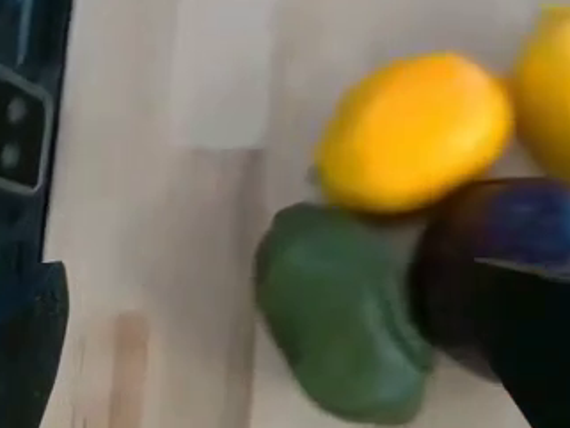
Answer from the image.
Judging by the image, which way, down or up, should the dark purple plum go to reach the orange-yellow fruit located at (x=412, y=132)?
up
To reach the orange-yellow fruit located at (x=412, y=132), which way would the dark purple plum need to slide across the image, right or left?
left
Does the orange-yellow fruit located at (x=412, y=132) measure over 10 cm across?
no
